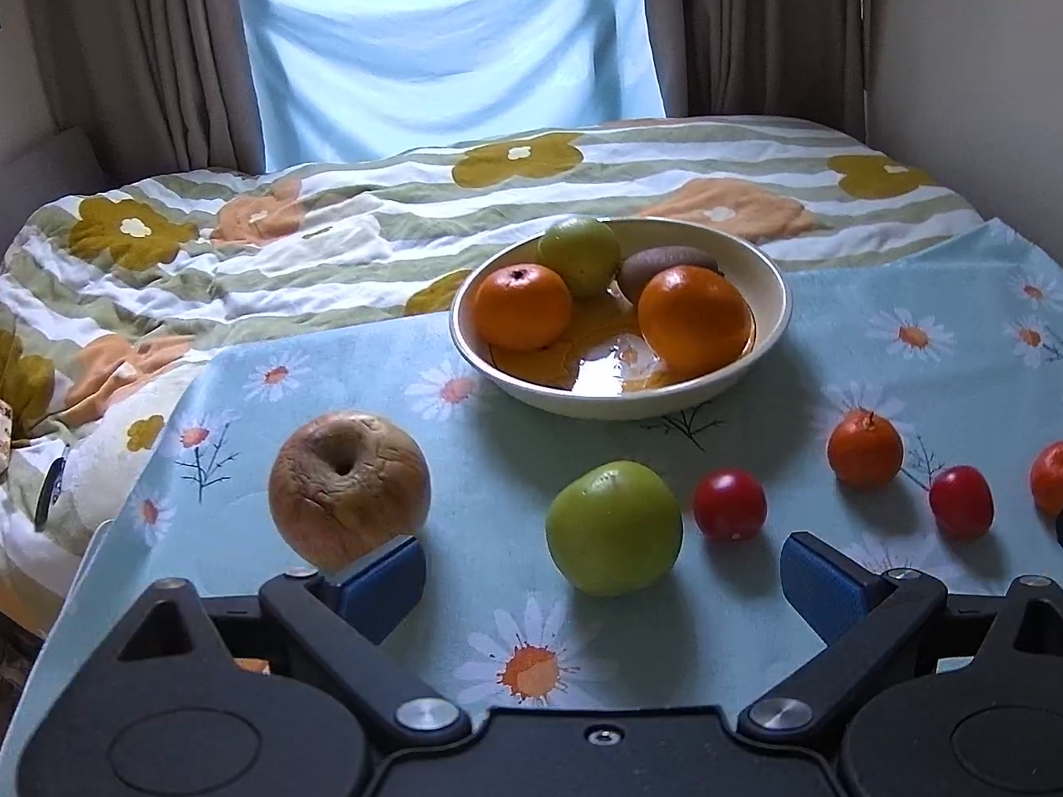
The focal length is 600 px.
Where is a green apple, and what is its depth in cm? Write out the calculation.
Position in the image: (615, 529)
Endpoints: (550, 552), (678, 506)
Apparent size = sqrt((678 - 550)^2 + (552 - 506)^2) = 136 px
Real size: about 5.2 cm
Depth = focal length * real size / apparent size = 600 * 5.2 / 136 = 22.9 cm
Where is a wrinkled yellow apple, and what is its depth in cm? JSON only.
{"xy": [349, 488], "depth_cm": 22.3}
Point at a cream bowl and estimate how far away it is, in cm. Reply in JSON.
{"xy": [763, 282], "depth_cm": 36.1}
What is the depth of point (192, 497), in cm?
29.7
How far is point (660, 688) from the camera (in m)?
0.209
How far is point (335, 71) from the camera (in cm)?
135.7
